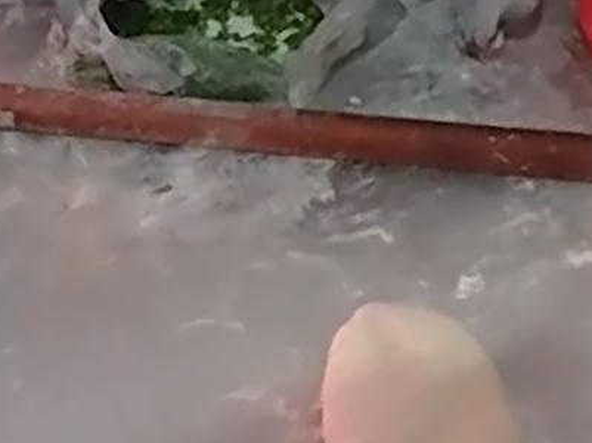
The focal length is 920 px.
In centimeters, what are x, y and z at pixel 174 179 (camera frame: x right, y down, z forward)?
(-7.8, -2.7, 58.5)

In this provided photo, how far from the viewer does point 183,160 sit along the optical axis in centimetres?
59.0

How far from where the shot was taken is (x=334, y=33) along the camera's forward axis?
1.913 ft

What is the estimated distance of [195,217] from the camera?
0.579m

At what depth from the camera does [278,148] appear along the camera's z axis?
0.584m

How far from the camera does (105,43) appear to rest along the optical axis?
558mm

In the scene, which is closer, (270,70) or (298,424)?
(298,424)

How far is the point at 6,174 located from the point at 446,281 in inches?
11.26

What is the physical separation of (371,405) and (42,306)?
20.2 centimetres

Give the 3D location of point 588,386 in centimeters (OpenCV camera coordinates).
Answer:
(16.5, 9.3, 54.1)

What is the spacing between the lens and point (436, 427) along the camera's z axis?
0.499 meters

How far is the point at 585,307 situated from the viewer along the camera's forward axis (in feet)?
1.855

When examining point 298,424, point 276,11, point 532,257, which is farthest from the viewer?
point 276,11

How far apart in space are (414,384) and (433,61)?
0.779ft

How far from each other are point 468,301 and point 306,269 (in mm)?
98

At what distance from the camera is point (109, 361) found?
0.533 meters

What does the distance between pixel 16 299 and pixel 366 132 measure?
240 mm

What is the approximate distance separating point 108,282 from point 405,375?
0.183 m

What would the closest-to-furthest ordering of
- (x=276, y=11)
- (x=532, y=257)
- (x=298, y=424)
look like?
(x=298, y=424) → (x=532, y=257) → (x=276, y=11)

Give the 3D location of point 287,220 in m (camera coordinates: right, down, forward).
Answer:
(-0.006, -0.001, 0.577)

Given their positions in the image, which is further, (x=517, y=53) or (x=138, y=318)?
(x=517, y=53)

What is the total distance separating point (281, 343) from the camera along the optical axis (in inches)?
21.30
